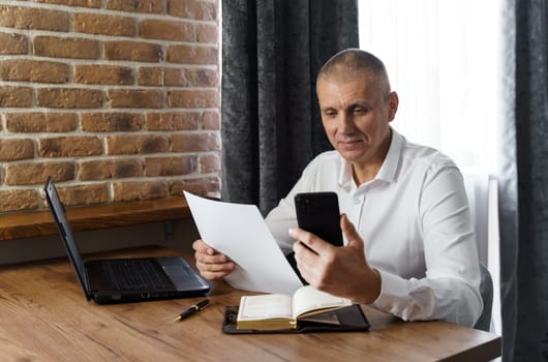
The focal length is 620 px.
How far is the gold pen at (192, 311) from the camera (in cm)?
135.4
